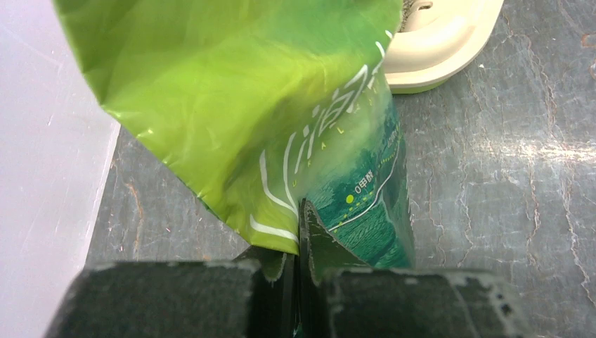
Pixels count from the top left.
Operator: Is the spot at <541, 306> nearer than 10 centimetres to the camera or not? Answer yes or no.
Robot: no
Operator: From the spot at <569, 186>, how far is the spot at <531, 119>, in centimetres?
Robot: 7.2 centimetres
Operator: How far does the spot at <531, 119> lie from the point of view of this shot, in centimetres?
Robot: 30.0 centimetres
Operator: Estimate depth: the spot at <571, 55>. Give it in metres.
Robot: 0.296 metres
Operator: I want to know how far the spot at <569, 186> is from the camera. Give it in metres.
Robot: 0.278 metres
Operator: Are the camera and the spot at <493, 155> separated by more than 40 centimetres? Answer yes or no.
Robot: no
